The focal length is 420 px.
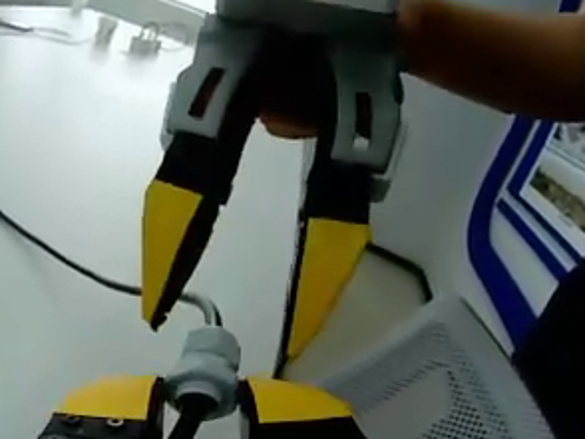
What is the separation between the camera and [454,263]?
7.589ft

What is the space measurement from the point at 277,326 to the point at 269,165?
1.505ft

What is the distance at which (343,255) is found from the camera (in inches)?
5.56

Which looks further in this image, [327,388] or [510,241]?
[510,241]

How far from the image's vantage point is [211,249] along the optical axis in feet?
1.55

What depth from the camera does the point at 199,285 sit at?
406mm

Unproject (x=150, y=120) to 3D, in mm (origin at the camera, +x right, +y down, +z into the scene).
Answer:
(-265, -189, 745)

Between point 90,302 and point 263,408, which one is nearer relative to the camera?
point 263,408

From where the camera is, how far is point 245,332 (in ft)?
1.25

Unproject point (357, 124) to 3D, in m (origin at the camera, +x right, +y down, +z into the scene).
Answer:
(0.026, -0.036, 0.157)

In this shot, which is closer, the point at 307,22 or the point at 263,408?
the point at 263,408

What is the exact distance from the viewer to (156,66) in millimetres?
1154

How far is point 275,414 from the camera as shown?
9.4cm

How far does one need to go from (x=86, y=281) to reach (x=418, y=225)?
246.7cm

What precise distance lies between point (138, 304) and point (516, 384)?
0.30 m

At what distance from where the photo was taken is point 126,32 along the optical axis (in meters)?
1.51

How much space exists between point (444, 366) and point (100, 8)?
276.4 centimetres
